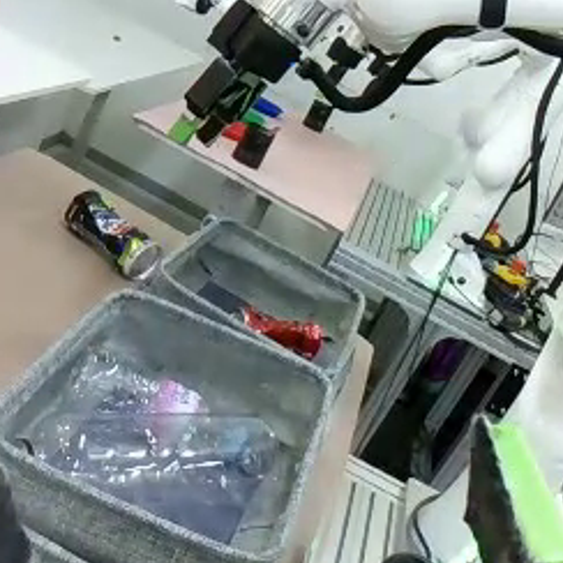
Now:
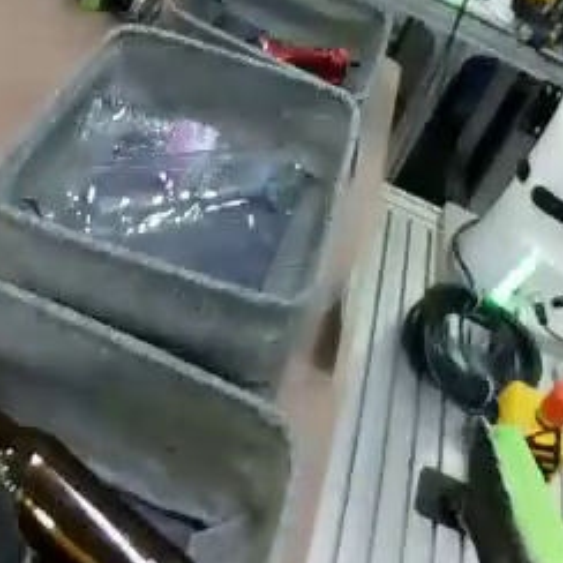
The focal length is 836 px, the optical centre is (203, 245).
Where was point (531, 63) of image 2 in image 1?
[501, 346]
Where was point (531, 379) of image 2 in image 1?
out of view
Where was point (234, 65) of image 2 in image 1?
[218, 335]
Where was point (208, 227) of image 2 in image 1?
[184, 483]
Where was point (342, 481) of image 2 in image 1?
out of view
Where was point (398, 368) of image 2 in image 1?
out of view
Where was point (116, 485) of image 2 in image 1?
out of view
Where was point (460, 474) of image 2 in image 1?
out of view
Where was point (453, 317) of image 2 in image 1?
out of view
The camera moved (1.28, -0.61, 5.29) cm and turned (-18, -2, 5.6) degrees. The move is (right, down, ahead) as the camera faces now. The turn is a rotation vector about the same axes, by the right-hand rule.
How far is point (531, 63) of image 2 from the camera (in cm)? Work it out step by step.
In image 1: (501, 346)
Lens distortion: too large to triangulate
Depth ≈ 176.6 cm
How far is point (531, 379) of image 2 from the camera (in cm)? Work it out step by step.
In image 1: out of view, so can't triangulate
Depth ≈ 86.3 cm
